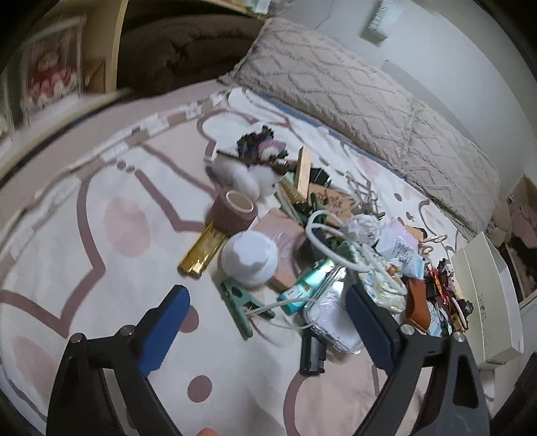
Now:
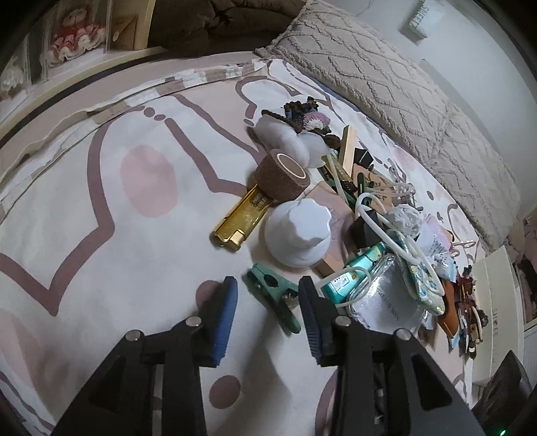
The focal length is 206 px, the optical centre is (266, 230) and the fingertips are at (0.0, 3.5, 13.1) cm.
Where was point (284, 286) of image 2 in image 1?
[246, 298]
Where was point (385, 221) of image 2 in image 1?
[340, 233]
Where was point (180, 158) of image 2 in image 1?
[149, 206]
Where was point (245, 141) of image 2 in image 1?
[204, 181]
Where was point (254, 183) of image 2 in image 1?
[211, 220]
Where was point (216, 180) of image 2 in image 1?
[179, 222]
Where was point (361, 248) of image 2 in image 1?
[317, 261]
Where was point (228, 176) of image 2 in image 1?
[189, 216]
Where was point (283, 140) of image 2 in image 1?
[234, 178]
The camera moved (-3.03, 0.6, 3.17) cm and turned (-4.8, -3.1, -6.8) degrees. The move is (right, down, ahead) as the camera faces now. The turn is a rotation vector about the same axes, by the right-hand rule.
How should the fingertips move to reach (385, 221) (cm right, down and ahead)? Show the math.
Same point in image 1: (340, 233)
Lens distortion: too large to triangulate
Depth ≈ 19.8 cm
Right of the camera ≈ 13.0 cm
Down from the camera ≈ -1.0 cm
From the fingertips = (right, down, depth) − fingertips = (13.0, -1.0, 19.8) − (0.0, 3.5, 13.1) = (13.0, -4.5, 6.7) cm
Between the fingers? no
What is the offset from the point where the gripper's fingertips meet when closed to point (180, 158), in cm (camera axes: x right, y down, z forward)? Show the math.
Same point in image 1: (149, 206)
Lens distortion: too large to triangulate
Depth ≈ 14.5 cm
Right of the camera ≈ -6.8 cm
Down from the camera ≈ -5.6 cm
From the fingertips = (right, down, depth) − fingertips = (-6.8, -5.6, 14.5) − (0.0, 3.5, 13.1) = (-6.8, -9.1, 1.4) cm
Between the fingers? no
